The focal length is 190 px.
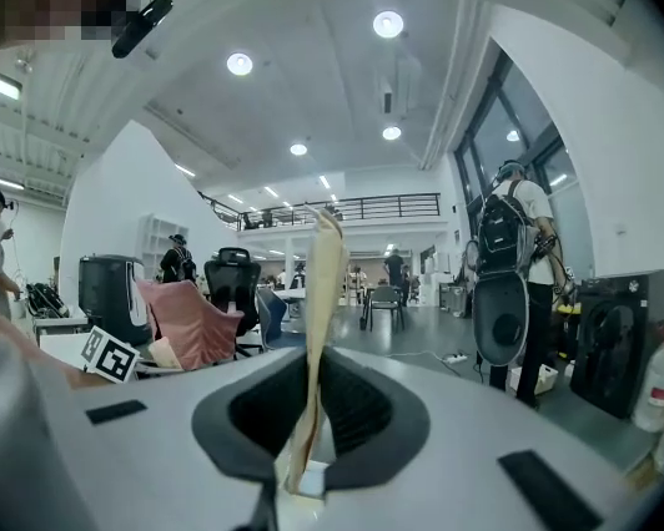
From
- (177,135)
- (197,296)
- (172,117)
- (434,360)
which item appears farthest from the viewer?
(177,135)

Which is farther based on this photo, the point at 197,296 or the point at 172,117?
the point at 172,117

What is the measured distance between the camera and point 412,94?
136.01 inches

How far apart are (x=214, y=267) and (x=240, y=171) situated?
6.964 meters

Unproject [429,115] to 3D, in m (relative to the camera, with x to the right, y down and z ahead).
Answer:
(2.768, -4.045, 4.029)

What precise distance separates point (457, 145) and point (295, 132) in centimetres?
478.6

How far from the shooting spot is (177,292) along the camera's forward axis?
88.2cm

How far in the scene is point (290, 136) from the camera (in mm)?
5246

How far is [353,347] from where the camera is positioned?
7.694ft

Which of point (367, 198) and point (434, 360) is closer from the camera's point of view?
point (434, 360)

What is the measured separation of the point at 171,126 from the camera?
376.7 cm

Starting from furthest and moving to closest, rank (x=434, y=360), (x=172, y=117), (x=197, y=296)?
(x=172, y=117) > (x=434, y=360) > (x=197, y=296)

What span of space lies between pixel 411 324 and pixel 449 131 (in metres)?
4.707

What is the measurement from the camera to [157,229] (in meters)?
2.513

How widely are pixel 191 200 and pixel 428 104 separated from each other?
20.571 ft

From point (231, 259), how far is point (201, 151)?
6.597 metres

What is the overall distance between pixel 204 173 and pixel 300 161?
4.182 m

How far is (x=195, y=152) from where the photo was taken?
5.162 meters

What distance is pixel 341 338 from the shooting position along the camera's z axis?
8.847 feet

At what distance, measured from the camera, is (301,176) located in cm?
663.2

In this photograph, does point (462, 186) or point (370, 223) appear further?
point (370, 223)

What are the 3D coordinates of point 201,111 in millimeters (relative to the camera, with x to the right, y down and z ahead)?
(-3682, -4476, 3707)

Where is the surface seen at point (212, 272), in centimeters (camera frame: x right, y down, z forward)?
(-105.4, 6.8, 148.2)
